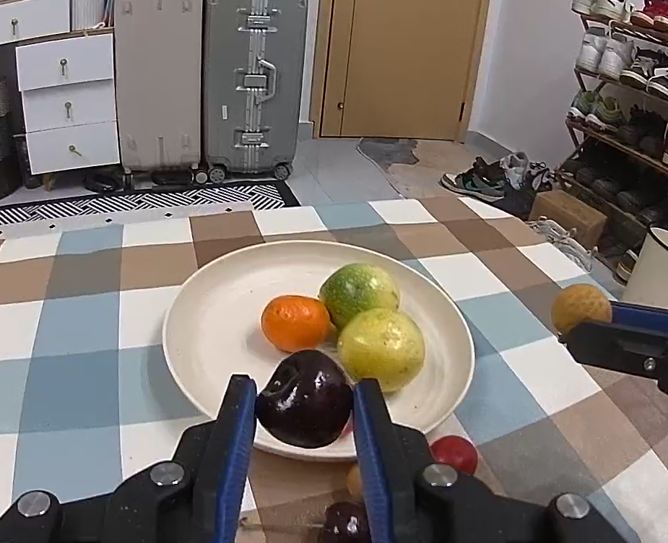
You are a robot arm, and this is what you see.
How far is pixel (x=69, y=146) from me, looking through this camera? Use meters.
Depth: 1.54 metres.
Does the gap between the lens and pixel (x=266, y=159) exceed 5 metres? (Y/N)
N
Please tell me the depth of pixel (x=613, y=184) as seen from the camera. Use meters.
Approximately 1.67 metres.
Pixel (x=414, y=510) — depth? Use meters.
Around 0.07 metres.
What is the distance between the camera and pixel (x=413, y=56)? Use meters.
About 2.66 metres.
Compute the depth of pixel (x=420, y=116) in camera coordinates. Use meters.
I'd estimate 2.96 metres.
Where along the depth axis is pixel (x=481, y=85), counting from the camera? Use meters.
It's about 2.98 metres away.
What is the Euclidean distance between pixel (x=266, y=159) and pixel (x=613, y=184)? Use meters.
Roughly 1.57 metres in a straight line.
